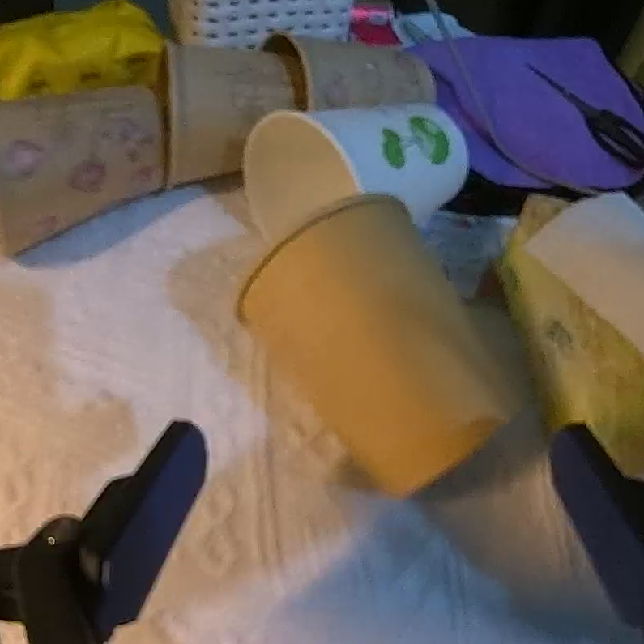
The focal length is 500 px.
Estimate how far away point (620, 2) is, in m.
0.670
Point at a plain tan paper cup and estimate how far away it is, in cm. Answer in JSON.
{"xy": [349, 304], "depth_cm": 13.8}
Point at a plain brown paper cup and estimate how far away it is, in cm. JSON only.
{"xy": [219, 91], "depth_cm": 19.2}
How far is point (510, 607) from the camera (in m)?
0.141
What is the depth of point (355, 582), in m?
0.139
